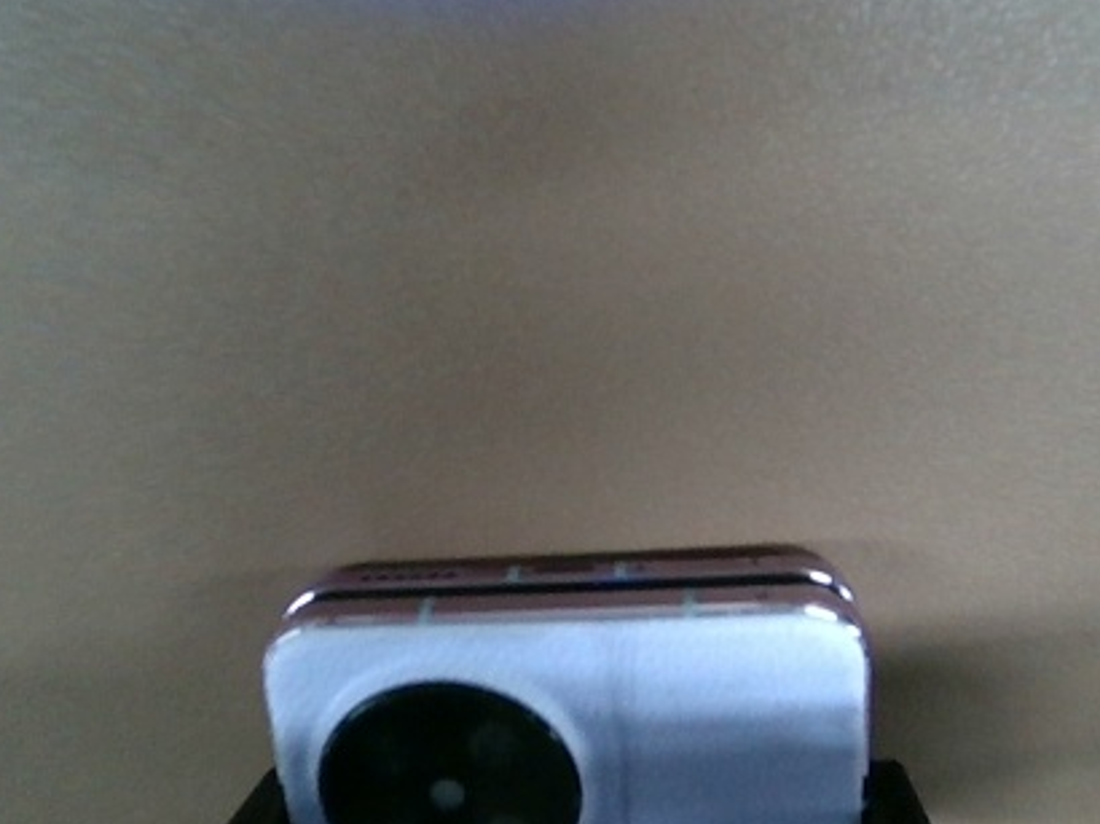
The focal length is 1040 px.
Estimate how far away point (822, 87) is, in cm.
11.2
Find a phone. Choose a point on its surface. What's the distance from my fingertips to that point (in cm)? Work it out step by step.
Where the fingertips would meet: pixel (587, 793), depth ~ 16.4 cm
Phone: pixel (570, 801), depth ~ 12.7 cm
Forward = object depth - fingertip depth = 12.7 - 16.4 = -3.7 cm
Right of the fingertips ~ 0.0 cm
Down from the fingertips ~ -1.2 cm
Straight-line distance = sqrt(forward**2 + right**2 + down**2) = sqrt((-3.7)**2 + 0.0**2 + (-1.2)**2) = 3.9 cm
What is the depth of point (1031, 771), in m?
0.15
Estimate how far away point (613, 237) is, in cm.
11.8
